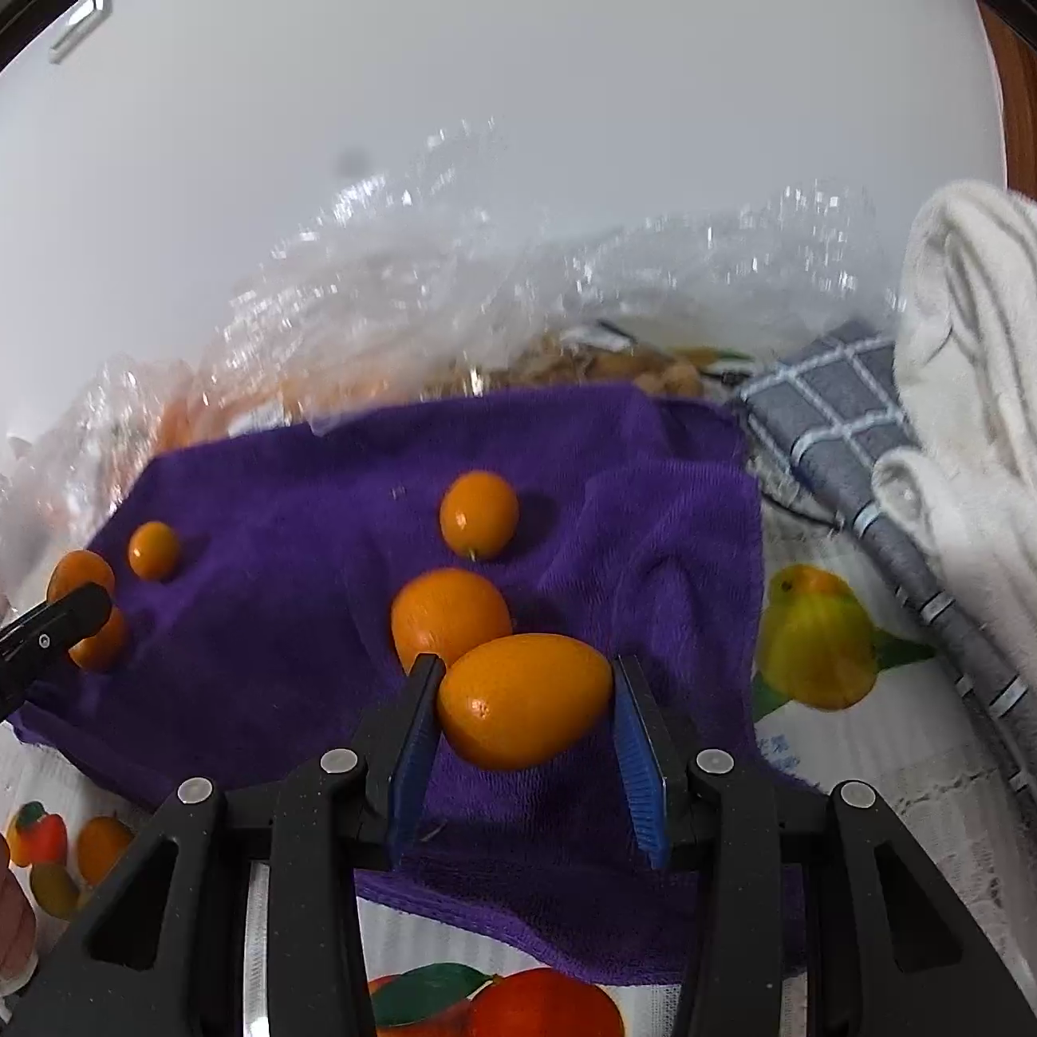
| the fruit @ column 518, row 699 width | 4.0 cm |
| depth of the grey checked cloth | 18.2 cm |
| the towel @ column 253, row 664 distance from viewpoint | 18.0 cm |
